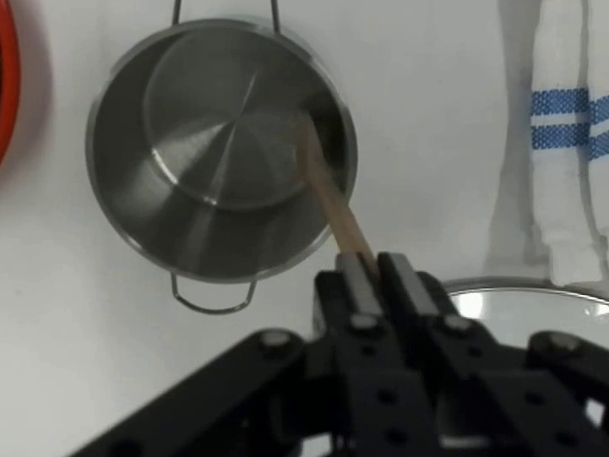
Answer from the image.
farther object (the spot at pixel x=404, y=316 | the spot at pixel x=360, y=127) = the spot at pixel x=360, y=127
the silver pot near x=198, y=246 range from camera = 25.0 cm
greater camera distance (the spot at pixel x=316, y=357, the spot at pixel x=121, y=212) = the spot at pixel x=121, y=212
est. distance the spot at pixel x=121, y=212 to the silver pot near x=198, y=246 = 3.6 cm
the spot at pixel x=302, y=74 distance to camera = 25.5 cm
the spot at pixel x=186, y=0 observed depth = 25.5 cm
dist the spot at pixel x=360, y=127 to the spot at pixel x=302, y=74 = 3.7 cm
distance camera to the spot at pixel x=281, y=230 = 26.2 cm
